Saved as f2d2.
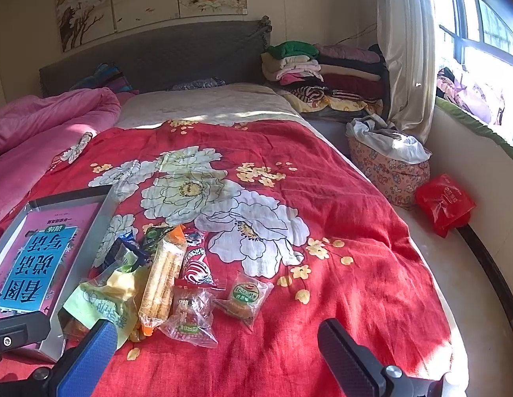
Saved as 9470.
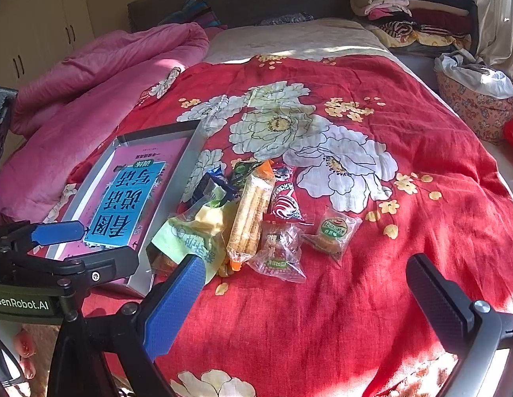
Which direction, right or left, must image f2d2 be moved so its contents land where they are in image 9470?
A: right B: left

A

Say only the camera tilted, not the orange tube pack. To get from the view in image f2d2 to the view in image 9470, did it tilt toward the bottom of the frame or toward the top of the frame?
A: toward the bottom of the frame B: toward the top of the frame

A

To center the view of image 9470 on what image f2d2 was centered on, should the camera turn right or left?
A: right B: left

A

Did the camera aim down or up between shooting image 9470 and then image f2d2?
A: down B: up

B

